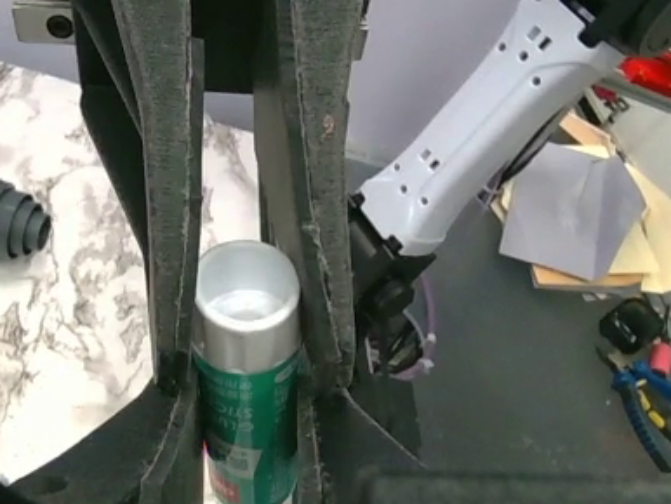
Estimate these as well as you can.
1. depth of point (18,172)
Around 23.6 inches.
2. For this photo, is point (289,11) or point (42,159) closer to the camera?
Point (289,11) is closest.
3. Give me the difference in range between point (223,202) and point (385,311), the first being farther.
Point (223,202) is farther by 6.1 inches.
